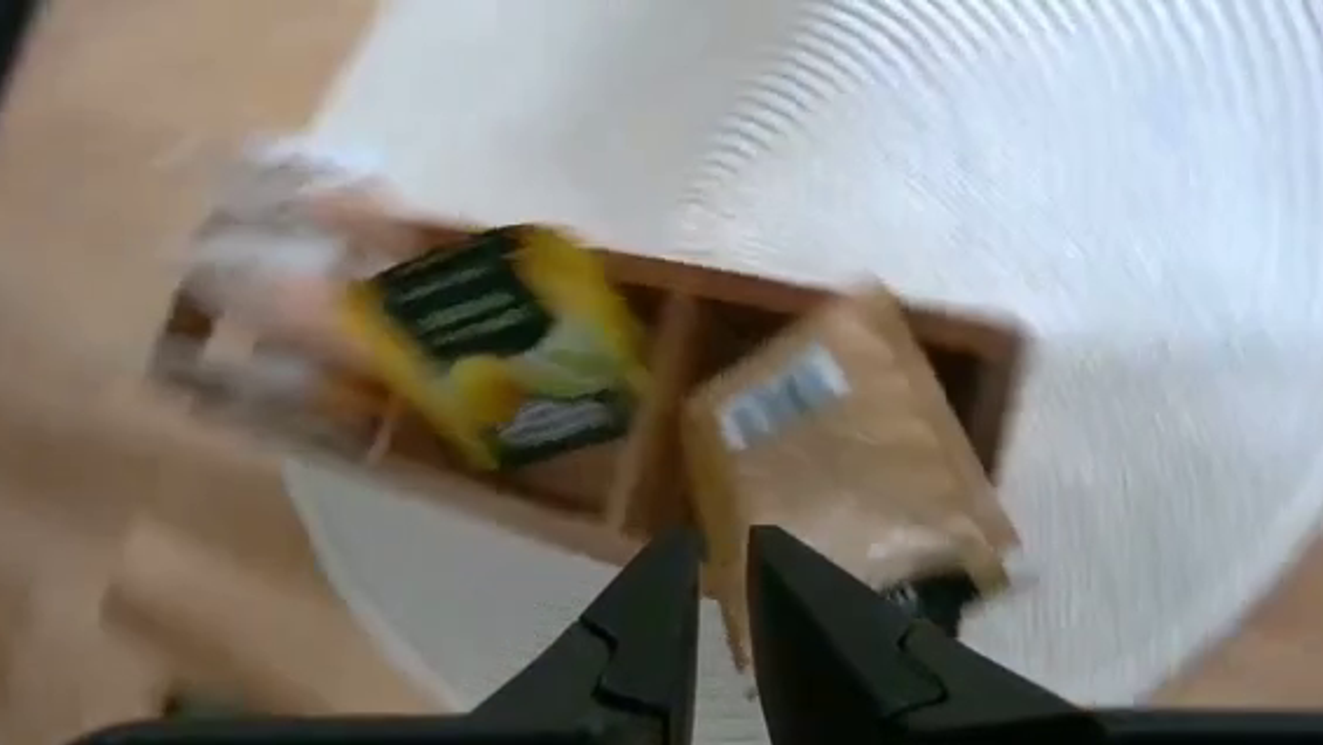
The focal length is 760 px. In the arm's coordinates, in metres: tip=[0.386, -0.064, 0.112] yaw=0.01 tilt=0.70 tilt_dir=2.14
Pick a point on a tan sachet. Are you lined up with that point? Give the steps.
Tan sachet: pixel (846, 446)
Where the gripper would land if lowered straight down: (866, 572)
Gap right in the image ≈ 0.007 m, after correcting for the viewing angle (in raw pixels, the point is left of the landing spot)
Gap up in the image ≈ 0.025 m
Image right, in the arm's axes = (cos(yaw), sin(yaw)) = (cos(0.01), sin(0.01)) = (1.000, 0.010)
Image up, in the arm's axes = (-sin(yaw), cos(yaw)) = (-0.010, 1.000)
Move = gap right × image right + gap up × image up = 0.007 × (1.000, 0.010) + 0.025 × (-0.010, 1.000) = (0.007, 0.025) m
Target = tip + move = (0.386, -0.064) + (0.007, 0.025) = (0.393, -0.039) m
Length of the move = √(0.007² + 0.025²) = 0.026 m
Lined up (within 0.02 m)? 0.026 ≥ 0.02, so no
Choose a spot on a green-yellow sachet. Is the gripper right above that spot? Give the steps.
Green-yellow sachet: pixel (495, 340)
Where the gripper would land if lowered straight down: (866, 572)
Gap right in the image ≈ -0.081 m
Gap up in the image ≈ 0.059 m
Image right, in the arm's axes = (cos(yaw), sin(yaw)) = (cos(0.01), sin(0.01)) = (1.000, 0.010)
Image up, in the arm's axes = (-sin(yaw), cos(yaw)) = (-0.010, 1.000)
Move = gap right × image right + gap up × image up = -0.081 × (1.000, 0.010) + 0.059 × (-0.010, 1.000) = (-0.082, 0.058) m
Target = tip + move = (0.386, -0.064) + (-0.082, 0.058) = (0.304, -0.006) m
Length of the move = √((-0.082)² + 0.058²) = 0.100 m
Lined up (within 0.02 m)? 0.100 ≥ 0.02, so no
